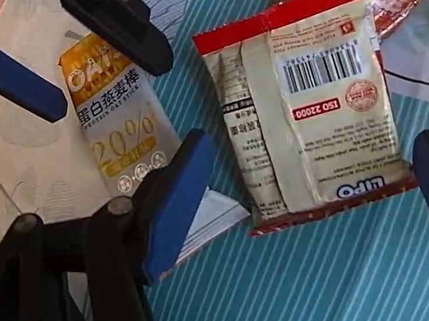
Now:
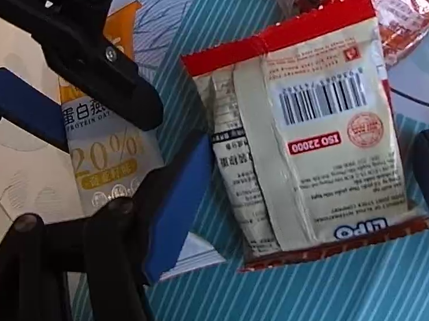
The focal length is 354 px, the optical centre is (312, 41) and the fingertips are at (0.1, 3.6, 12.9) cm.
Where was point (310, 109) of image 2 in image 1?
[311, 78]
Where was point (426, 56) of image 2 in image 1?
[407, 36]
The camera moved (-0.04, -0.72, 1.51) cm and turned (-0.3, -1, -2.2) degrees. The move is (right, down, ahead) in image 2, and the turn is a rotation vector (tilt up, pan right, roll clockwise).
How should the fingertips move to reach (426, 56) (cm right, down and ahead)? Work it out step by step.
Match in image 1: (407, 36)
Lens distortion: small
Without the rotation = (407, 36) rotated by (0.3, 1, 2.2) degrees = (414, 38)
Disparity in y = 38 - 56 = -18 px
Pixels from centre = 38 - 41 = -3 px
Depth = (focal length × move down - pixels from centre × move ahead) / disparity = (354 × (-0.72) - (-3) × 1.51) / (-18) = (-254.88 - (-4.53)) / (-18) = -250.35 / (-18) = 13.9 cm
Right of the camera = (x - centre x) × depth / focal length = (426 - 312) × 13.9 / 354 = 4.5 cm
Down from the camera = (y - centre y) × depth / focal length = (56 - 41) × 13.9 / 354 = 0.6 cm
Offset = (right, down, depth) - fingertips = (4.5, 0.6, 13.9) - (0.1, 3.6, 12.9) = (4.4, -3.0, 1.0) cm
Would the fingertips close on that exact spot? no
